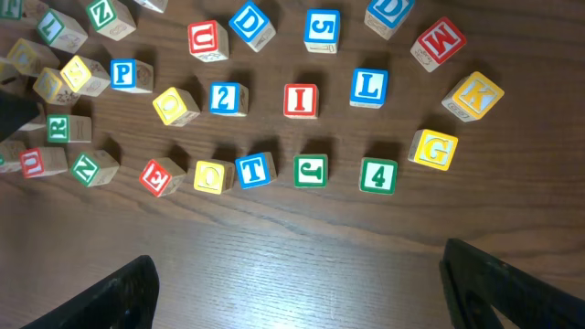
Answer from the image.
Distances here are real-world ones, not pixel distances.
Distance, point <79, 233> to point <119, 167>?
Best guess: 10.4cm.

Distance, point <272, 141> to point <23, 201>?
Best guess: 34.1cm.

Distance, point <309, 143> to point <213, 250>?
Best guess: 16.2cm.

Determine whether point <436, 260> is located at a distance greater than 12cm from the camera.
yes

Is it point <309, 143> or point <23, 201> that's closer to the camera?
Point <309, 143> is in front.

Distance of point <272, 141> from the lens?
I'd say 31.4cm.

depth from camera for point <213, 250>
It's about 33.4cm away.

